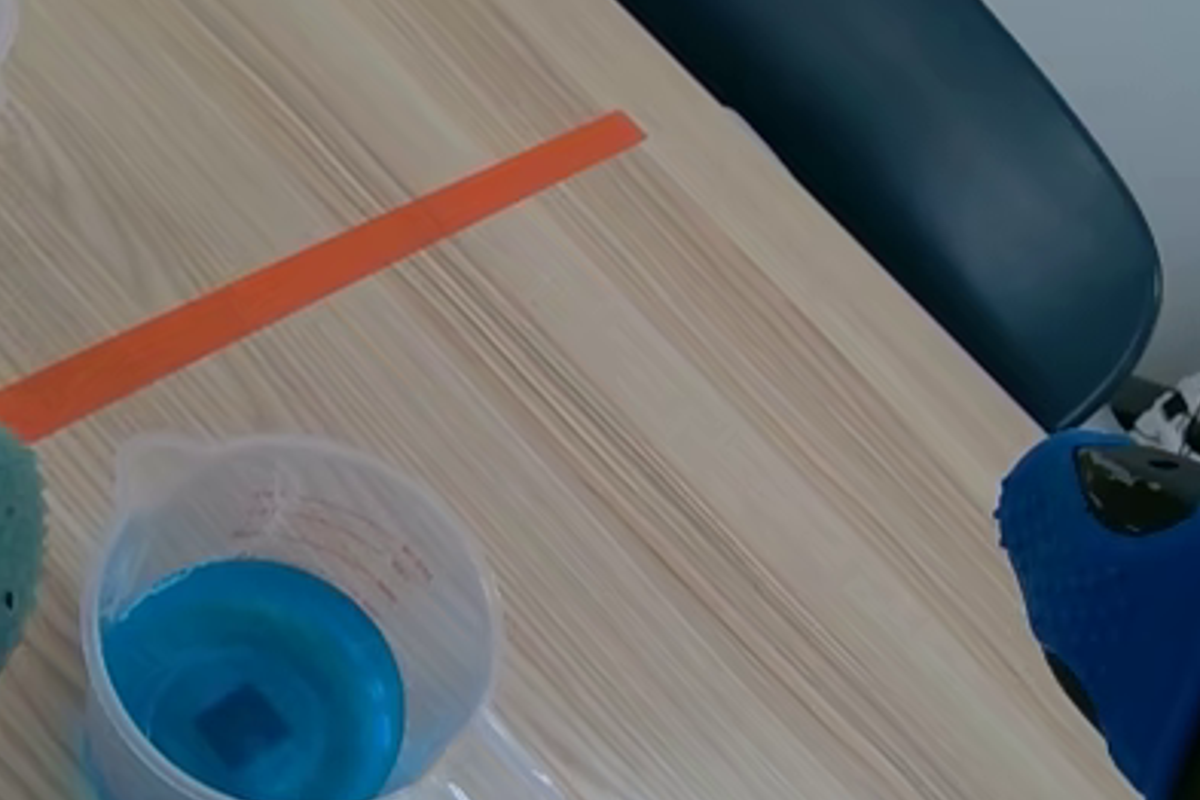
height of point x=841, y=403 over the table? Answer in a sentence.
Its height is 0.0 cm.
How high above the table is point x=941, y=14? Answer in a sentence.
Its height is 6.2 cm.
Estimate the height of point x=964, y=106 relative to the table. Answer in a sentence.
It's 4.8 cm up.
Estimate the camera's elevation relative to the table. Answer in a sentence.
It's 33.4 cm up.
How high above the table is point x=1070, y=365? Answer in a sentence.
Its height is 1.8 cm.
